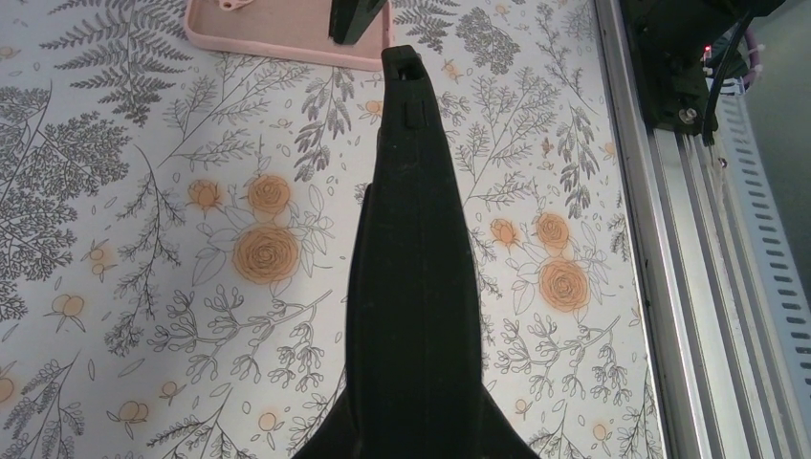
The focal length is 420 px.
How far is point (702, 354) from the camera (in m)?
0.294
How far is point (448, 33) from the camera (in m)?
0.358
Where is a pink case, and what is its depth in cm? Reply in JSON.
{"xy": [274, 28], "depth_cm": 32.0}
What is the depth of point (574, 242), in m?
0.309
